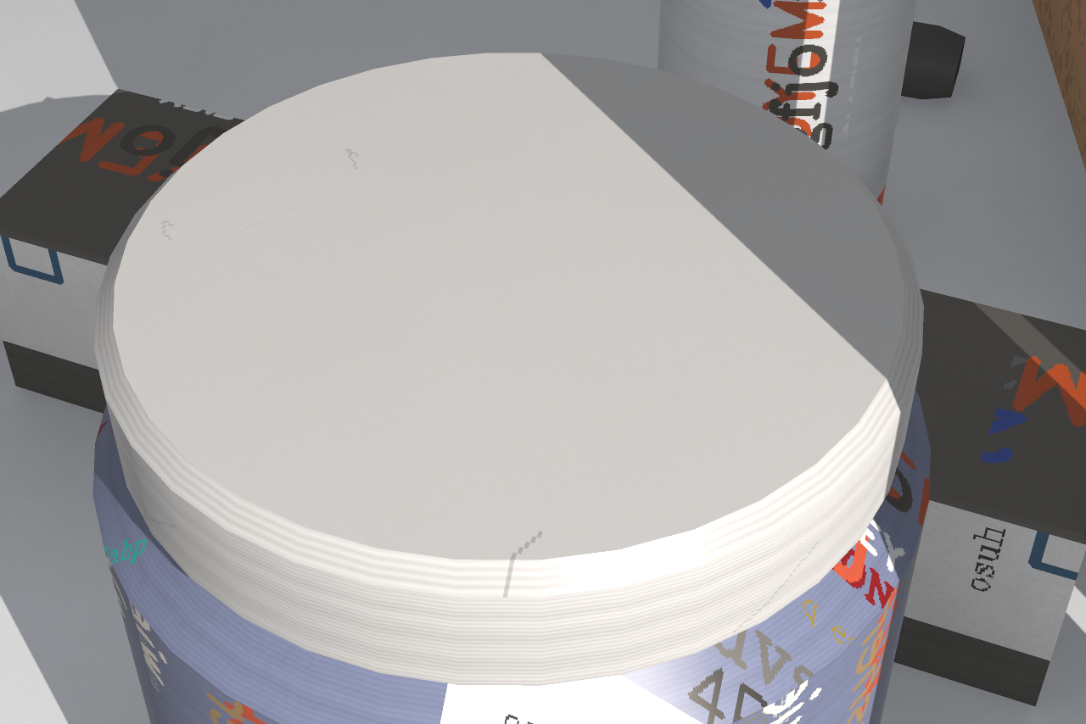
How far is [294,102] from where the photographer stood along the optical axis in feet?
0.58

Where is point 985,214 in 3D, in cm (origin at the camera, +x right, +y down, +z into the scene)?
(8.9, -3.0, 34.4)

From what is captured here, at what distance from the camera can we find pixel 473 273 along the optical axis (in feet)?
0.51

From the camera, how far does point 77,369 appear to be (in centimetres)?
29.6

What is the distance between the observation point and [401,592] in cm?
13.1

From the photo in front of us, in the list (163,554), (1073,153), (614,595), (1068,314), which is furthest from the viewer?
(1073,153)

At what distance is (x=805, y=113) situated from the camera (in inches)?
11.71

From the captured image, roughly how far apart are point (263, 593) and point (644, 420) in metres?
0.03

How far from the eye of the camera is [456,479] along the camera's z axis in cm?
13.6

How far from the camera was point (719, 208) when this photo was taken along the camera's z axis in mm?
162

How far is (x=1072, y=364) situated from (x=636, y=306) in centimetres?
12.5

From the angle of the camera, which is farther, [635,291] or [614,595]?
[635,291]

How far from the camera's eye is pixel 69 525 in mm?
283

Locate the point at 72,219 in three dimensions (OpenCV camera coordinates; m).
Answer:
(-0.078, -0.023, 0.282)

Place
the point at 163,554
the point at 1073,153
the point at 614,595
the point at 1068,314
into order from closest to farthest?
the point at 614,595, the point at 163,554, the point at 1068,314, the point at 1073,153

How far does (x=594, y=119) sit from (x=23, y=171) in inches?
8.48

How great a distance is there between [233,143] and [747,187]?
51mm

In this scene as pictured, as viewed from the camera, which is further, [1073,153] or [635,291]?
[1073,153]

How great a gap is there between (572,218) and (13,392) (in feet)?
0.58

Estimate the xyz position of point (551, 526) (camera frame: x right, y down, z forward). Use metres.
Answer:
(0.001, 0.013, 0.132)

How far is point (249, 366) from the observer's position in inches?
5.74

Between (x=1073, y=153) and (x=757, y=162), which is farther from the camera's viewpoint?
(x=1073, y=153)
